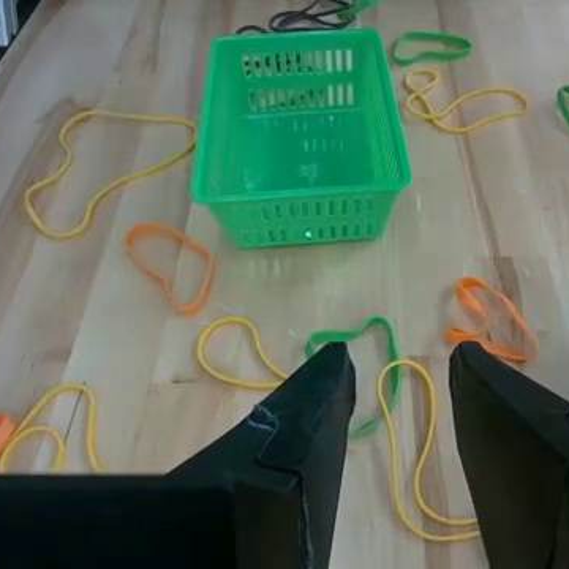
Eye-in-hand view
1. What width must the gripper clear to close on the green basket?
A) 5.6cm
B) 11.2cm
B)
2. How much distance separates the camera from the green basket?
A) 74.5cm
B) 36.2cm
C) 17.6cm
B)
